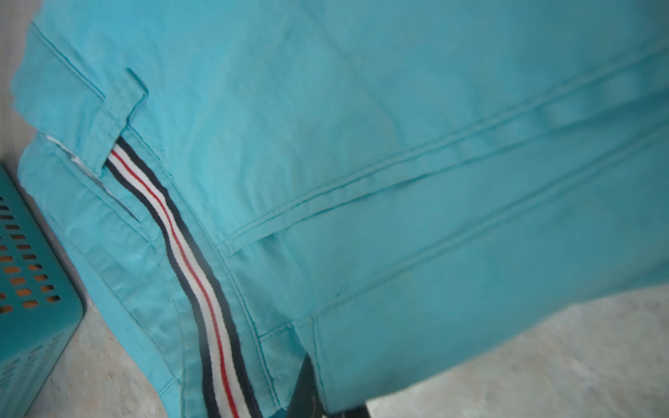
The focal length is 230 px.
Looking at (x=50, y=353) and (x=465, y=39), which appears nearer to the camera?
(x=465, y=39)

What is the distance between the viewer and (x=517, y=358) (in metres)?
0.101

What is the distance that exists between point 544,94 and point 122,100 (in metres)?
0.188

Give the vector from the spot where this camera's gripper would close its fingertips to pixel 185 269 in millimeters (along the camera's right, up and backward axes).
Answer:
(-78, 23, -32)

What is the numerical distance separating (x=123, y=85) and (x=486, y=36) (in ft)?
0.549

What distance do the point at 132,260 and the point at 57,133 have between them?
0.290 ft

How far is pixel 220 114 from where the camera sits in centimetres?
10.5

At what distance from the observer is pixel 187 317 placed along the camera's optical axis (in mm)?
137

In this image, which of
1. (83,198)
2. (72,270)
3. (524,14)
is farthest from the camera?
(72,270)

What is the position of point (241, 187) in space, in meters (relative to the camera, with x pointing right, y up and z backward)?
(-0.040, 0.011, -0.109)

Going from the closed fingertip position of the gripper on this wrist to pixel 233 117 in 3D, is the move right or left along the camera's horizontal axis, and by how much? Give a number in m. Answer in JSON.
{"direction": "left", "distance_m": 0.043}

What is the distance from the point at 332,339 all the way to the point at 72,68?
0.203m

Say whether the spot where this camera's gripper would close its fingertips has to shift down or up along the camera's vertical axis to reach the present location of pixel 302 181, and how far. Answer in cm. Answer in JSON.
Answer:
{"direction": "up", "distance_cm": 6.4}

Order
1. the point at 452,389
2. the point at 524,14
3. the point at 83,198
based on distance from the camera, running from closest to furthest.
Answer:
1. the point at 524,14
2. the point at 452,389
3. the point at 83,198

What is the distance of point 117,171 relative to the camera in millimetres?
139

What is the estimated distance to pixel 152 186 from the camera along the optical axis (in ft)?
0.423

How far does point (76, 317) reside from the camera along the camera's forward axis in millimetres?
198

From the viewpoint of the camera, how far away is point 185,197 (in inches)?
4.79

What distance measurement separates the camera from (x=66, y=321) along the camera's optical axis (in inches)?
7.48

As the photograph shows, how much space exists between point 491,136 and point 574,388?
101mm

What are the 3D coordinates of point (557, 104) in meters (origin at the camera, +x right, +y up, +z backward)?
(0.075, 0.034, -0.077)

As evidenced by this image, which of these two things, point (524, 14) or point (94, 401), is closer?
point (524, 14)

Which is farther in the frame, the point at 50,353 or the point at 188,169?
the point at 50,353

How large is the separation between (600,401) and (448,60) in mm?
135

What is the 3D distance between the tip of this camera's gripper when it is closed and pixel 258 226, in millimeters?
58

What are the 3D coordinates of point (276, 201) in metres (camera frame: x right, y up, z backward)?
(-0.023, 0.005, -0.104)

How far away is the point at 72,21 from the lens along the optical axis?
132 mm
